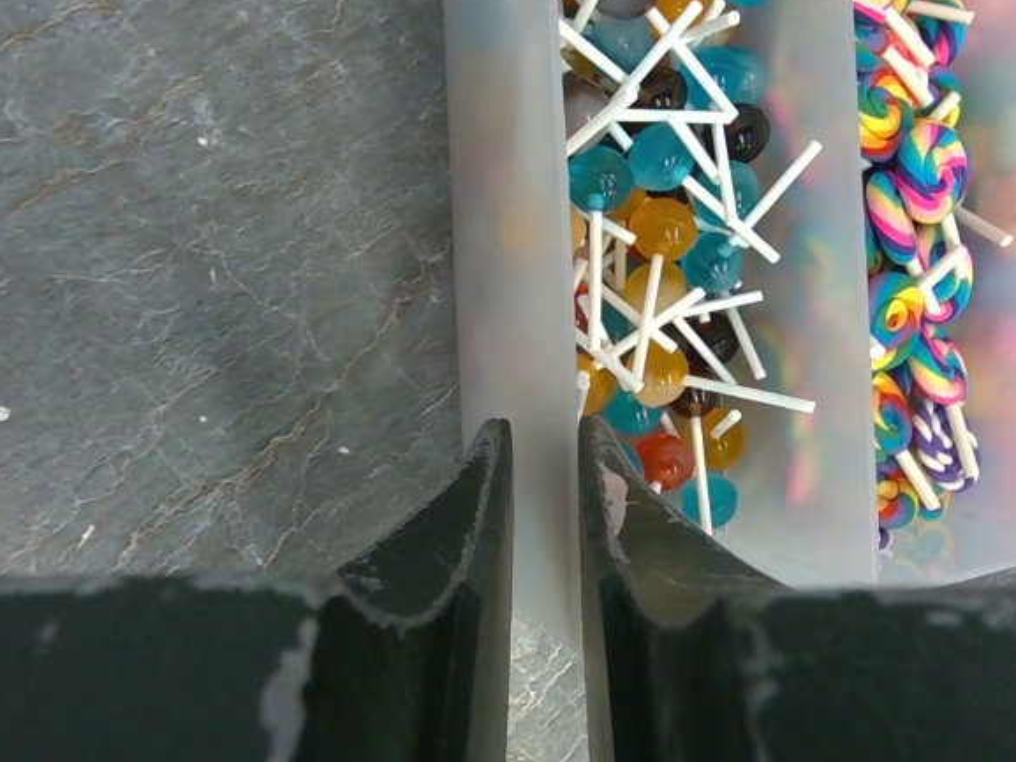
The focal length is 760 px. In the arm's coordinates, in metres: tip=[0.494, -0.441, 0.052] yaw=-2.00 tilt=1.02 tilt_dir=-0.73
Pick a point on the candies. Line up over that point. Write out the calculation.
Candies: pixel (662, 182)
Going straight down, the gripper lands at: (486, 430)
Offset right in the picture: about 0.025 m
Offset up in the picture: about 0.052 m
Picture right, in the arm's axes = (cos(yaw), sin(yaw)) = (cos(-2.00), sin(-2.00)) = (-0.416, -0.909)
Picture up, in the arm's axes = (-sin(yaw), cos(yaw)) = (0.909, -0.416)
Move = offset right * picture right + offset up * picture up = 0.025 * (-0.416, -0.909) + 0.052 * (0.909, -0.416) = (0.037, -0.044) m
Target = tip + move = (0.494, -0.441) + (0.037, -0.044) = (0.531, -0.485) m
Distance to move = sqrt(0.037^2 + (-0.044)^2) = 0.057 m
Lined up before the move (within 0.02 m)? 0.057 >= 0.02, so no
